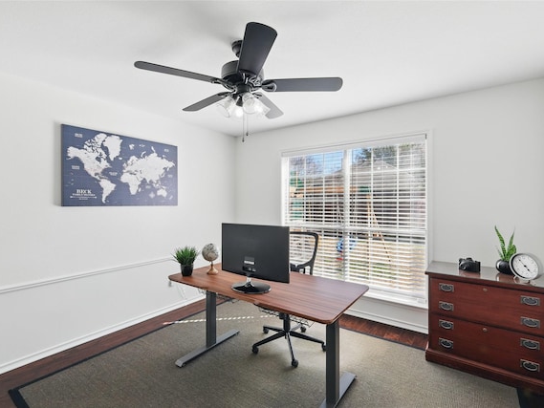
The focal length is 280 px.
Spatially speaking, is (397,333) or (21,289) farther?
(397,333)

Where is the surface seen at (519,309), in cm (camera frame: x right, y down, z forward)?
(181, 77, 206)

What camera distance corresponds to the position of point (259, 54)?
1465 millimetres

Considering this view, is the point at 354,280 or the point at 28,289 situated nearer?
the point at 28,289

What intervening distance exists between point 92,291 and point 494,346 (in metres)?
3.57

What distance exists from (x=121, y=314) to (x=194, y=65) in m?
2.65

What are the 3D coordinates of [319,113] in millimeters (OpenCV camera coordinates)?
(567, -1077, 3329)

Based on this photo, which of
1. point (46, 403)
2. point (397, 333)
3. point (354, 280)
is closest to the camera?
point (46, 403)

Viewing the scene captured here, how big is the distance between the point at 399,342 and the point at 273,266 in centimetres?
169

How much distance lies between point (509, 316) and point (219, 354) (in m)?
2.33

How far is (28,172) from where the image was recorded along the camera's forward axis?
2392mm

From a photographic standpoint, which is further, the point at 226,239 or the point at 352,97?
the point at 352,97

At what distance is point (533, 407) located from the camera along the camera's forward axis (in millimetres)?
1866

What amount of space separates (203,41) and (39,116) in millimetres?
1727

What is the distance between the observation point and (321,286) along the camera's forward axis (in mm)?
2097

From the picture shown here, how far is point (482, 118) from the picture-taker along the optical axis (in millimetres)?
2629

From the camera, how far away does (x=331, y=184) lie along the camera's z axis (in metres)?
3.64

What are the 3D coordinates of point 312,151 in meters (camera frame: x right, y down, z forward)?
(0.54, -0.70, 3.75)

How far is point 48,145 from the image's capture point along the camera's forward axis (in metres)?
2.51

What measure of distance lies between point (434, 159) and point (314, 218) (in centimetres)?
157

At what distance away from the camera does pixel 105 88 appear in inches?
102

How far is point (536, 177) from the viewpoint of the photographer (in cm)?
240

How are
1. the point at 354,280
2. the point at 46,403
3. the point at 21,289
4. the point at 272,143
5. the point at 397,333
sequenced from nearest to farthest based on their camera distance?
the point at 46,403 < the point at 21,289 < the point at 397,333 < the point at 354,280 < the point at 272,143
